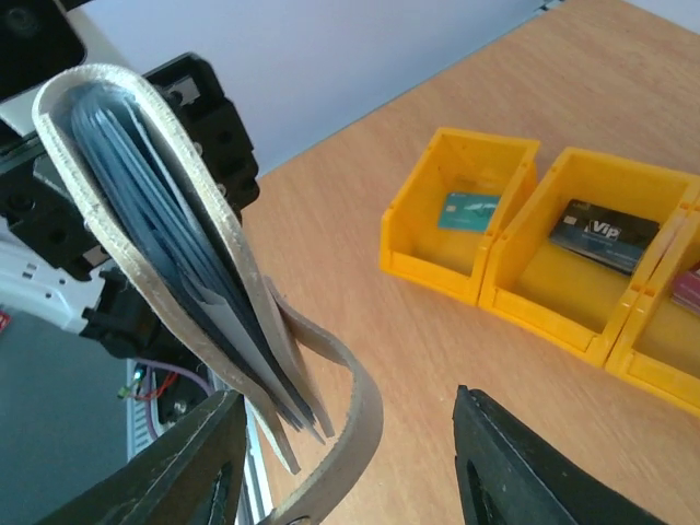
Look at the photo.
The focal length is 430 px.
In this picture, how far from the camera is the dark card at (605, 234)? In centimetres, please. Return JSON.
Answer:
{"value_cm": 43.0}
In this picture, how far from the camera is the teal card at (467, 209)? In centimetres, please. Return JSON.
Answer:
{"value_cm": 52.4}
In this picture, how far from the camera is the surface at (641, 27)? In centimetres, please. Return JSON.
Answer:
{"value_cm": 57.7}
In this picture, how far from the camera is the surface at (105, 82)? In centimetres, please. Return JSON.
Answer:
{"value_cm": 9.0}
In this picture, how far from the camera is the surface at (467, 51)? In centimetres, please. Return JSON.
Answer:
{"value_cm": 75.5}
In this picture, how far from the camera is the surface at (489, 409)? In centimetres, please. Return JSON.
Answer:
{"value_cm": 7.8}
